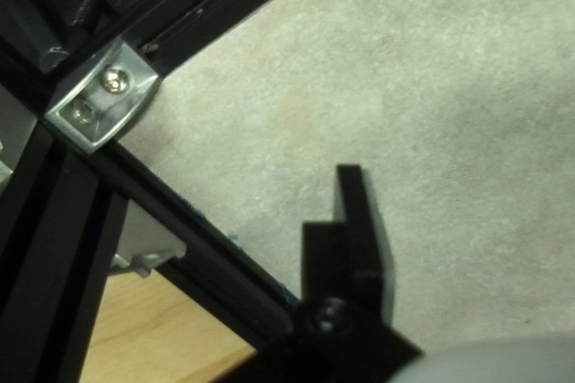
A gripper closing on the silver bracket near [103, 94] needs an opening of about 23 millimetres.
At full length, the silver bracket near [103, 94] measures close to 35 millimetres.
